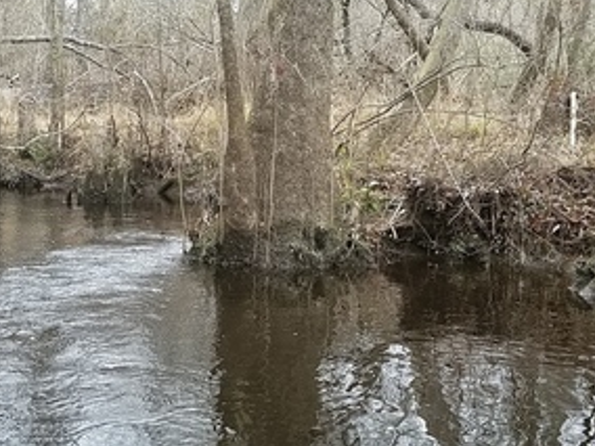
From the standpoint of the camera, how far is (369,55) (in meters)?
14.9

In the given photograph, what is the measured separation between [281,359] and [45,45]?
20781 millimetres

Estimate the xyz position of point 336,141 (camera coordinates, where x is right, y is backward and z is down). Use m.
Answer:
(0.51, -12.33, -1.09)

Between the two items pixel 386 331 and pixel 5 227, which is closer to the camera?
pixel 386 331

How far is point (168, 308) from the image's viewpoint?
8.86 meters

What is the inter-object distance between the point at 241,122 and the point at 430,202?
3.04 m

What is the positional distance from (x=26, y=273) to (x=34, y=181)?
1031 centimetres

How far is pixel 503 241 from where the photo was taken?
12300 millimetres

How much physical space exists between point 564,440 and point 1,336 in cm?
453

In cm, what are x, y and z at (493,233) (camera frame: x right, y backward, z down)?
(254, -1235, 13)

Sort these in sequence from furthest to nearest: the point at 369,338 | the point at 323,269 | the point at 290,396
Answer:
the point at 323,269 > the point at 369,338 > the point at 290,396

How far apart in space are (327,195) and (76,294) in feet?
10.5

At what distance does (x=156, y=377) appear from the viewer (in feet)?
21.9

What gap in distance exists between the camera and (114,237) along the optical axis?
44.3 ft

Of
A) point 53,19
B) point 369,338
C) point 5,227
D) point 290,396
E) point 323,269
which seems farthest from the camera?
point 53,19

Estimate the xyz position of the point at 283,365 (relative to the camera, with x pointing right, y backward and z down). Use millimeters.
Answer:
(-111, -7139, 1101)

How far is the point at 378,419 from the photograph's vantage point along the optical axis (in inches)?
237

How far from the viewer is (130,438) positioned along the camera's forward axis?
548cm

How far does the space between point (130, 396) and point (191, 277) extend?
4351 millimetres

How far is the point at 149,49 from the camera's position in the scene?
16.7 meters

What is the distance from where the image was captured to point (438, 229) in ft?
41.5

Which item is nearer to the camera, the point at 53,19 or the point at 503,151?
the point at 503,151
